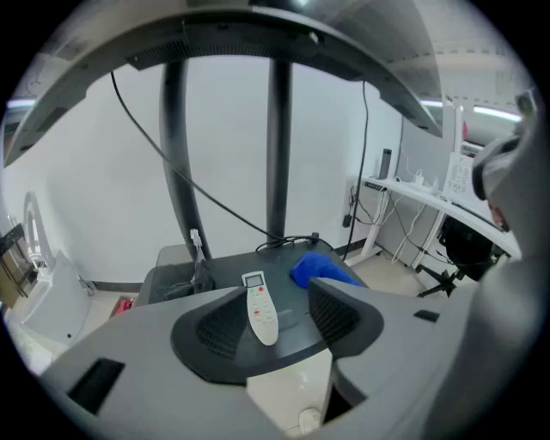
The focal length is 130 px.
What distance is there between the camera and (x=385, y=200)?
0.664 m

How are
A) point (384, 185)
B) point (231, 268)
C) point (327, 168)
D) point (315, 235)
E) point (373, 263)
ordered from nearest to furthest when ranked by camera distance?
point (231, 268) < point (315, 235) < point (384, 185) < point (327, 168) < point (373, 263)

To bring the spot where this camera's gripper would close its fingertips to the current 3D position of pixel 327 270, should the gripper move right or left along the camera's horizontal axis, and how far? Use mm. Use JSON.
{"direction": "right", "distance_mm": 82}

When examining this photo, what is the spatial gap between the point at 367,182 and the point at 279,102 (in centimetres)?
70.9

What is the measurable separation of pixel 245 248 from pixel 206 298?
73.4cm

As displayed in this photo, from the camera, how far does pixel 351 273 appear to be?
254 mm

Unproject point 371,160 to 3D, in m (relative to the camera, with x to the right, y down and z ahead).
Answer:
(0.733, -0.442, 0.801)

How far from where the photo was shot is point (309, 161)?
668 mm

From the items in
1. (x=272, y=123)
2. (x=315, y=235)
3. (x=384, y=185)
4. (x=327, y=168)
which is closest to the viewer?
(x=272, y=123)

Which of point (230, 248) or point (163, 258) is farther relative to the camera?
point (230, 248)

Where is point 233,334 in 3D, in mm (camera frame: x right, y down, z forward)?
(-28, 78, 66)

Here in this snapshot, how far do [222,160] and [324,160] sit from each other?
555 millimetres

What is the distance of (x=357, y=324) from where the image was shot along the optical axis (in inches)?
1.63

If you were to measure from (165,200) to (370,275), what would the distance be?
149.3 cm

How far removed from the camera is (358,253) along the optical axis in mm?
1104

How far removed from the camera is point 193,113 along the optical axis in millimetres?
408

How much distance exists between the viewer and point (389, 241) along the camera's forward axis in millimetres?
1083

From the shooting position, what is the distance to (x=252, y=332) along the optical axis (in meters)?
0.152

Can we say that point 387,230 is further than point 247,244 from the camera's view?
Yes

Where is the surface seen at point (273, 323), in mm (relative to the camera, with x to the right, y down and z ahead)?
(-2, 147, 151)

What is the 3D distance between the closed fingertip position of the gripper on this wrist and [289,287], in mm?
146

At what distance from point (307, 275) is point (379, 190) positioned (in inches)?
26.38

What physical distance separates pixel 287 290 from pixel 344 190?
82.8 cm

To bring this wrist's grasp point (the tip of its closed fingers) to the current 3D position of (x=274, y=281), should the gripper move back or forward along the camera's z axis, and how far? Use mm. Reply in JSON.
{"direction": "forward", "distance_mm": 133}

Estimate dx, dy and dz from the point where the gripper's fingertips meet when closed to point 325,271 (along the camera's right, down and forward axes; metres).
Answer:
(0.079, 0.039, 0.097)

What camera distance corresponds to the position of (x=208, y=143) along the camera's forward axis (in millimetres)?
486

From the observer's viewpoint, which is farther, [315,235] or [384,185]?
[384,185]
